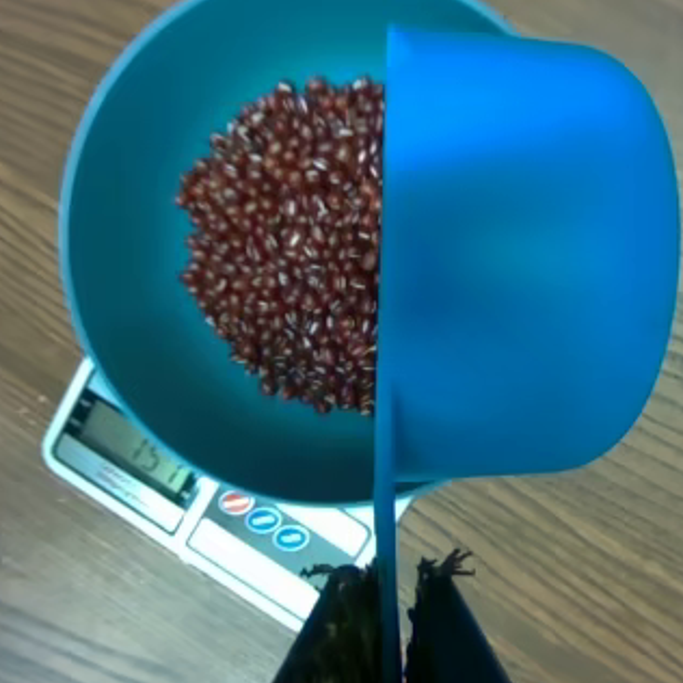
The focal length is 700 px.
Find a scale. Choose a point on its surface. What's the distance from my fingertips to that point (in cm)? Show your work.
Where the fingertips would meet: pixel (410, 606), depth ≈ 9.5 cm
Scale: pixel (247, 537), depth ≈ 30.7 cm
Ahead = object depth − fingertip depth = 30.7 − 9.5 = 21.2 cm
Right of the fingertips ≈ -7.2 cm
Down from the fingertips ≈ 4.8 cm
Straight-line distance = √(ahead² + right² + down²) = √(21.2² + (-7.2)² + 4.8²) = 22.9 cm
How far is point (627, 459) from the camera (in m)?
0.31
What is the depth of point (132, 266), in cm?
24.6
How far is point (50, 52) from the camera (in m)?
0.32
